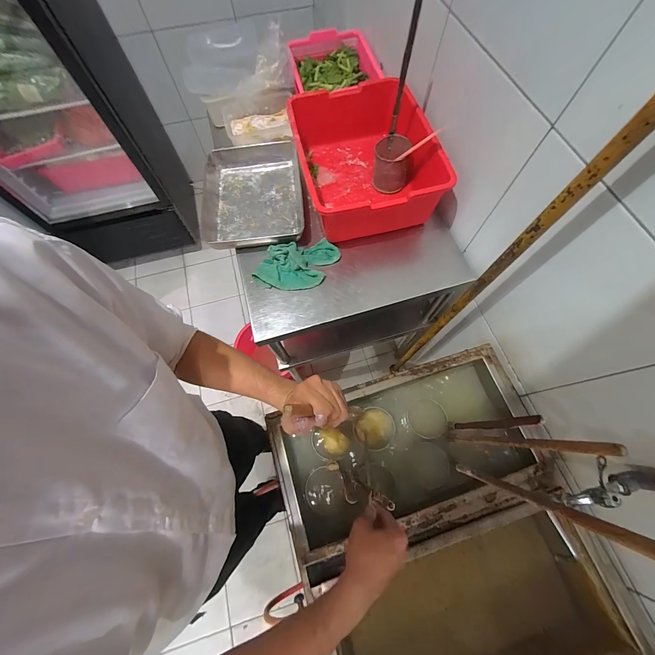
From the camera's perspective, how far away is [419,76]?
0.763m

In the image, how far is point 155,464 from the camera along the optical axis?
0.315 meters

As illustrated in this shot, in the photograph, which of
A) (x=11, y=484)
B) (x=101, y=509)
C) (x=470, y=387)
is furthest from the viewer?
(x=470, y=387)

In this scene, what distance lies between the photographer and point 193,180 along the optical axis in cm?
192.2

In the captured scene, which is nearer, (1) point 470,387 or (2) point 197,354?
(2) point 197,354

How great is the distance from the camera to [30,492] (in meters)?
0.195

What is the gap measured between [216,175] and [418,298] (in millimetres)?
737

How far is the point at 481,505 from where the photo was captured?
1.970 ft

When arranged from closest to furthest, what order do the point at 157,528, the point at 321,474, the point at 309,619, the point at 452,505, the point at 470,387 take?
the point at 157,528, the point at 309,619, the point at 452,505, the point at 321,474, the point at 470,387

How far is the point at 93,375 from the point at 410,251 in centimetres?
73.7

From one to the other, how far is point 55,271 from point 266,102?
990mm

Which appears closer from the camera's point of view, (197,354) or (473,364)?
(197,354)

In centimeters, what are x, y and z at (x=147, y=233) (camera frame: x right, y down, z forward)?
(-94.6, -49.4, 148.0)

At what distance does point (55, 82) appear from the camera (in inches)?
38.24

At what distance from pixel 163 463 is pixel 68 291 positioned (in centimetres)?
21.4

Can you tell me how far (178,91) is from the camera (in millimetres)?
1481

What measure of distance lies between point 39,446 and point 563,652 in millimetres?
941

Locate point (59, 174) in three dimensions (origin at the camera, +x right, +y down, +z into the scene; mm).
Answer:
(-1142, -653, 1199)

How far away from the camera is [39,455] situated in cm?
20.5

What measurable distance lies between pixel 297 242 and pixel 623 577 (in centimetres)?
101.4

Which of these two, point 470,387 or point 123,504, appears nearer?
point 123,504

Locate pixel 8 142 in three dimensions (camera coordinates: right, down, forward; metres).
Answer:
(-1.206, -0.698, 1.062)

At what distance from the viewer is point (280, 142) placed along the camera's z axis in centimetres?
86.3
